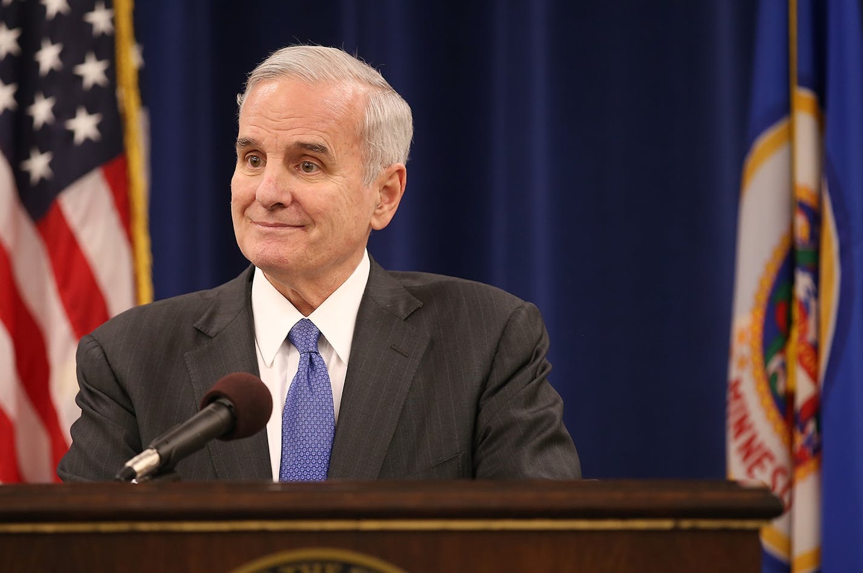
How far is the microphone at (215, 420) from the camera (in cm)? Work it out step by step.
Opposite edges: (135, 483), (255, 375)
Physical size parallel to the image plane ≈ 15.3 cm
Apparent size = √((255 − 135)² + (483 − 375)²) = 161 px
Focal length ≈ 5550 px
Depth = focal length × physical size / apparent size = 5550 × 15.3 / 161 = 527.4 cm
